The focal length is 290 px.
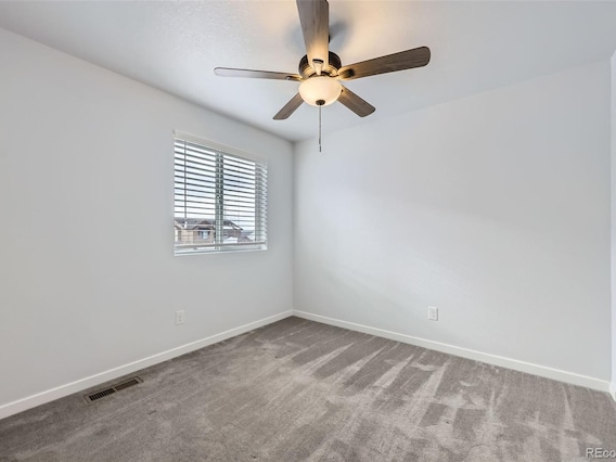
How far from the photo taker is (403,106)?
9.53 ft

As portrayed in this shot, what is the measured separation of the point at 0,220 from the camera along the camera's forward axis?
1.84 m

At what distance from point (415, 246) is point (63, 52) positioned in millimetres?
3289

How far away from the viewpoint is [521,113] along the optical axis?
2.45 meters

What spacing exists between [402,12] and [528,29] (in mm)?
834

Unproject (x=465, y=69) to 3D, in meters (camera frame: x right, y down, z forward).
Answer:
(1.21, -1.24, 2.25)

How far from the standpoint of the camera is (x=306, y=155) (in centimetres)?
390

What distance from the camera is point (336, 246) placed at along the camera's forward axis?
3.61 m

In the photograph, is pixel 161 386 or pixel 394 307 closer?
pixel 161 386

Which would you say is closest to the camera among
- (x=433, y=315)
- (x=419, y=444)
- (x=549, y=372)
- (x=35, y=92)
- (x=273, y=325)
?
(x=419, y=444)

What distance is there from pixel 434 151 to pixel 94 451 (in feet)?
11.0

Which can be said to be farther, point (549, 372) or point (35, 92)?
point (549, 372)

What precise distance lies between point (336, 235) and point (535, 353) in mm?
2146

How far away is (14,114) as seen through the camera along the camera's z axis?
1893mm

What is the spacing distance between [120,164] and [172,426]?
195cm

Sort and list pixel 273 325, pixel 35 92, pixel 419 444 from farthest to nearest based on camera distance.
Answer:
pixel 273 325, pixel 35 92, pixel 419 444

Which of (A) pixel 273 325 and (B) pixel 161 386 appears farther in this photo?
(A) pixel 273 325

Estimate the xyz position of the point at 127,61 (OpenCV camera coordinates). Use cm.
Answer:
(-133, -125, 218)

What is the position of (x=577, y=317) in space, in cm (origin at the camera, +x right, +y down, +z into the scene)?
(205, 66, 223)

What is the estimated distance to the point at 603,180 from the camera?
214 cm

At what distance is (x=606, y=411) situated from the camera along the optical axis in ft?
6.16

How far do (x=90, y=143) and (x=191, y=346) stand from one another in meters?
1.94

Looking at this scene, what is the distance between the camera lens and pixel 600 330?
2.16 meters
